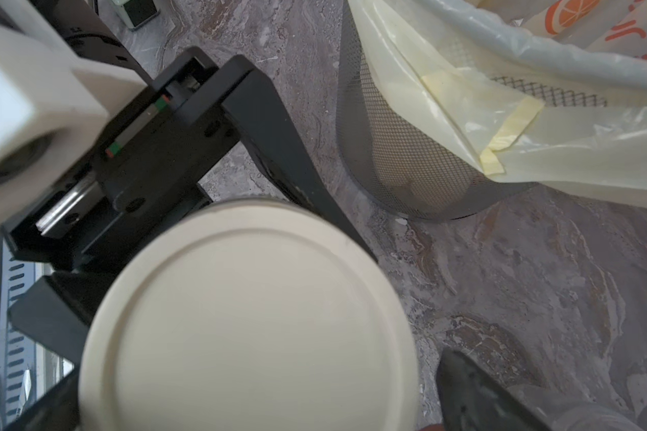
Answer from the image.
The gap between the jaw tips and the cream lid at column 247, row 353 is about 2 cm.
